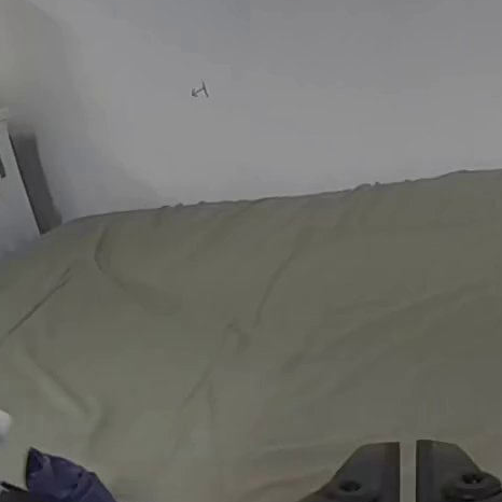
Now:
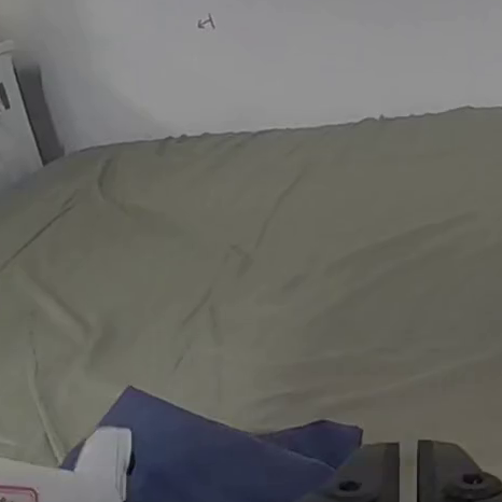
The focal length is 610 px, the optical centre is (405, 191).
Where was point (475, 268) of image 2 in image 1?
[473, 343]
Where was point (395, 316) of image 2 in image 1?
[394, 396]
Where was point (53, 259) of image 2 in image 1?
[51, 335]
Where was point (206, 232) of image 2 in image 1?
[203, 308]
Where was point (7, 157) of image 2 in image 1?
[3, 227]
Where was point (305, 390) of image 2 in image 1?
[305, 475]
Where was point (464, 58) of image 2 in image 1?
[457, 121]
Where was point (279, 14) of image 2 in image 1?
[272, 82]
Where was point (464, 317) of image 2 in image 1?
[463, 395]
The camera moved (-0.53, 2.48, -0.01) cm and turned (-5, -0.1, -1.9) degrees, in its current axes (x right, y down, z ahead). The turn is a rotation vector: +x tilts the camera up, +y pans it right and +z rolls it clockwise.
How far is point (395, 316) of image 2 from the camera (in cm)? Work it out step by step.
Same point in image 1: (394, 396)
Lens distortion: too large to triangulate
Estimated depth ≈ 56.5 cm
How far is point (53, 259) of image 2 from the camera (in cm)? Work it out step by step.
Same point in image 1: (51, 335)
Lens distortion: too large to triangulate
Estimated depth ≈ 81.4 cm
